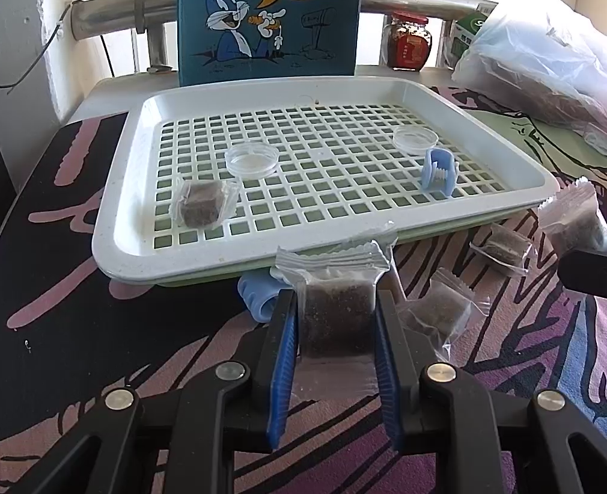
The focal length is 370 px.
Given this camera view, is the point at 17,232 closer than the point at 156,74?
Yes

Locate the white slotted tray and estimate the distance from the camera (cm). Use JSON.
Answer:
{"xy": [503, 157], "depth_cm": 27.4}

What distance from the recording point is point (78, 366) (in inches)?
6.04

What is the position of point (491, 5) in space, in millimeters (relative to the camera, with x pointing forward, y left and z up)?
(531, -361, 460)

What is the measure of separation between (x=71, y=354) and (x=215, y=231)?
112mm

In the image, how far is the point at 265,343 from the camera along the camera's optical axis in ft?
0.306

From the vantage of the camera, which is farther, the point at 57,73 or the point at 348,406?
the point at 57,73

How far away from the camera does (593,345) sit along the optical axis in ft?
0.537

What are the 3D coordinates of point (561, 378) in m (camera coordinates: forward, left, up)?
(0.152, -0.133, -0.075)

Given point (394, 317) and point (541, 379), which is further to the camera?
point (541, 379)

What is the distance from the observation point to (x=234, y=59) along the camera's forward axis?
0.448 meters

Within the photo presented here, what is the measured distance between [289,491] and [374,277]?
93 mm

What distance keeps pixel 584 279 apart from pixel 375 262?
3.64 inches

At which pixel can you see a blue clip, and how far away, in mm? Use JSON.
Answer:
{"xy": [439, 171], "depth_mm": 251}

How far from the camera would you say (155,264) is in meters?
0.162

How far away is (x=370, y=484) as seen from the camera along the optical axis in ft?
0.408

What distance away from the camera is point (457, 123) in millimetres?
324

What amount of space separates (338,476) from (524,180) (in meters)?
0.253

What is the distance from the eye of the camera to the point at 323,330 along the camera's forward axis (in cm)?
11.0

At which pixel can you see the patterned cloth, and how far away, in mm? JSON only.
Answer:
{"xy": [100, 313], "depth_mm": 179}
